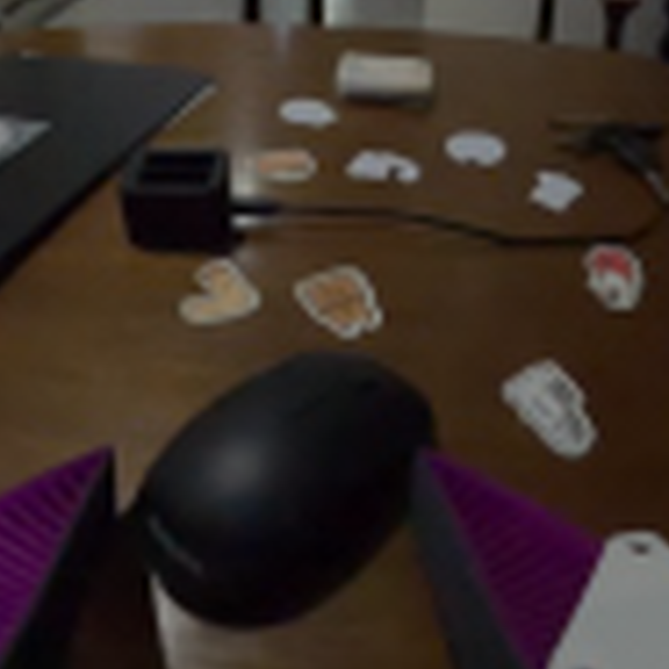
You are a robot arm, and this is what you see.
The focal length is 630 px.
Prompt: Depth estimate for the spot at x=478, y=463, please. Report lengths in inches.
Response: That's 8.8in.

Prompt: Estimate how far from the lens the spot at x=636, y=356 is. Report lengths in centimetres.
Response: 26.2cm from the camera.

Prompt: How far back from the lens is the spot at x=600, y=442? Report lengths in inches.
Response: Roughly 9.1in.

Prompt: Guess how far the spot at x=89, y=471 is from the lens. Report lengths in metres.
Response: Looks like 0.144m.

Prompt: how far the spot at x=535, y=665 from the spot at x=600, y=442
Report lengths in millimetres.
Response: Close to 165mm.

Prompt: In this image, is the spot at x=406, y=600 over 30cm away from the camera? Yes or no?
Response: No

